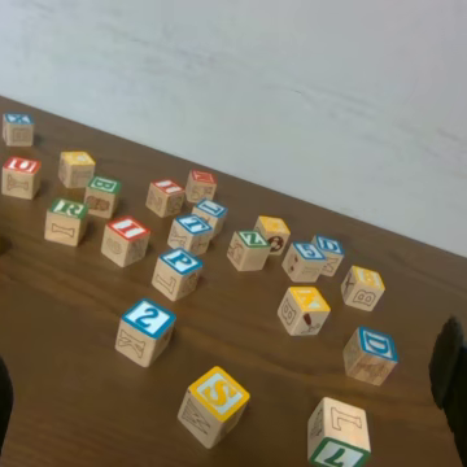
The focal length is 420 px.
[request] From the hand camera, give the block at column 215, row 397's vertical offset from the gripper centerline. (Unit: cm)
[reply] down by 12.5cm
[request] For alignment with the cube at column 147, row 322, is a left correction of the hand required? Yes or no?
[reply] yes
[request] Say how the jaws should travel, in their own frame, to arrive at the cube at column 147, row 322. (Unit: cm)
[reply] left by 4.6cm, then down by 10.5cm, then forward by 16.5cm
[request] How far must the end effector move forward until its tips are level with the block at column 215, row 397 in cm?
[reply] 11.7cm
